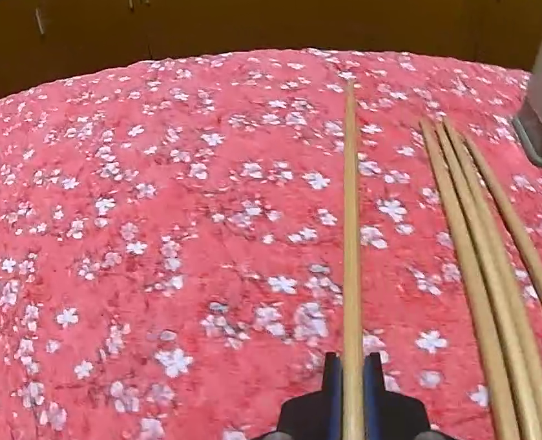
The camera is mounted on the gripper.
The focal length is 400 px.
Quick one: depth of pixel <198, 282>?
15.4 centimeters

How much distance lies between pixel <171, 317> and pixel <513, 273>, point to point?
13.6 centimeters

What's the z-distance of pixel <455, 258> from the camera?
15.0 centimeters

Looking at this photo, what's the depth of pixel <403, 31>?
116.8 centimeters

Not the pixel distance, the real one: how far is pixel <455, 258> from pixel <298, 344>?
7.4 centimeters

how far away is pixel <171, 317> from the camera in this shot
14.3 centimeters

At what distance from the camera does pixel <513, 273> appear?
13.6 centimeters

